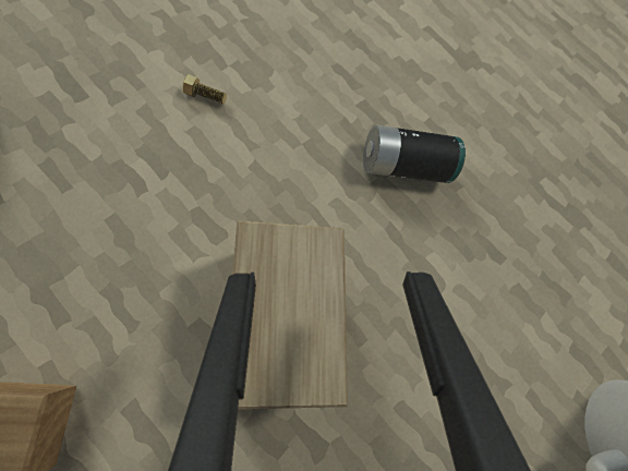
distance camera the block at (294, 315)
Answer in meters.
Answer: about 0.146m
Depth to the battery at (413, 154), please. Answer in meters.
Answer: about 0.223m
Which has the larger distance to the camera, the bolt at (201, 89) or the spot at pixel (265, 334)?
Answer: the bolt at (201, 89)
Of the spot at pixel (125, 312) and the spot at pixel (255, 302), which lies nearer to the camera?
Answer: the spot at pixel (255, 302)
So how far is the spot at pixel (385, 254) from the battery at (413, 154)? Answer in meters.
Answer: about 0.069m
Tell me how far into the scene the spot at pixel (16, 226) sits, measured from the camera. Answer in meters.
Answer: about 0.192m
How far does the camera sit from the spot at pixel (385, 254)? Answer in meters.
Answer: about 0.233m
Less than 0.4m between the lens and the spot at pixel (148, 171)? Answer yes or no.
Answer: yes
